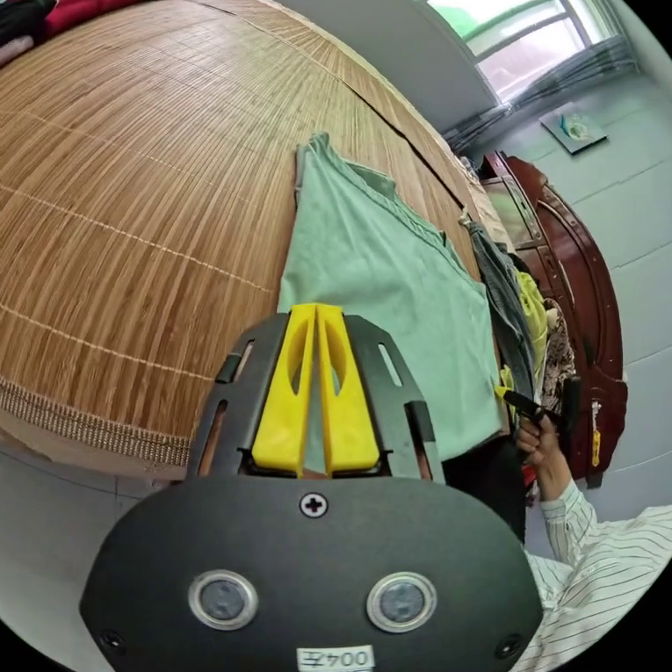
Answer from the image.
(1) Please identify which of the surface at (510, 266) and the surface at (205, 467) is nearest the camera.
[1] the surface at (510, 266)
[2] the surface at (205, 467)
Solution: [2] the surface at (205, 467)
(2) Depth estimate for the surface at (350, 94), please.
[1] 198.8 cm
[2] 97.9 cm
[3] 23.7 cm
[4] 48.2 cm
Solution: [4] 48.2 cm
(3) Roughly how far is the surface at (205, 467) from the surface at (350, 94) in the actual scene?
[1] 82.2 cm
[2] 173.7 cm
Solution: [1] 82.2 cm
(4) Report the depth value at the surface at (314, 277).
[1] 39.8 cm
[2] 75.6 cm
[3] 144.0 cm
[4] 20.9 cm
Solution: [4] 20.9 cm
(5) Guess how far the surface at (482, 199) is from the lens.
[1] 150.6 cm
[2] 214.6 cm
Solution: [1] 150.6 cm
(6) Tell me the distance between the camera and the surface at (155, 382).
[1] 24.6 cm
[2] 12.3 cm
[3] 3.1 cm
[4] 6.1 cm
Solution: [2] 12.3 cm
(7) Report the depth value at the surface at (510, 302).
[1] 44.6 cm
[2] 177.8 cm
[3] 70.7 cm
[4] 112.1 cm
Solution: [3] 70.7 cm
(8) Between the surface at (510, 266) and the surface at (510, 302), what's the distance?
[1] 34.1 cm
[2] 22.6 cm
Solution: [2] 22.6 cm
